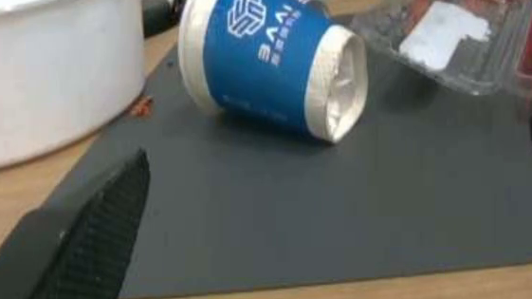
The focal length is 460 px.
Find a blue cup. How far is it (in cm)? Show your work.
Position in the image: (269, 51)
Opposite edges: (180, 25), (366, 70)
Apparent size = √((366 − 180)² + (70 − 25)²) = 191 px
Physical size ≈ 13.1 cm
Depth = focal length × physical size / apparent size = 460 × 13.1 / 191 = 31.5 cm
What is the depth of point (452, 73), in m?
0.313
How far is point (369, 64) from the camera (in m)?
0.409
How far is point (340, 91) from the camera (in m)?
0.312
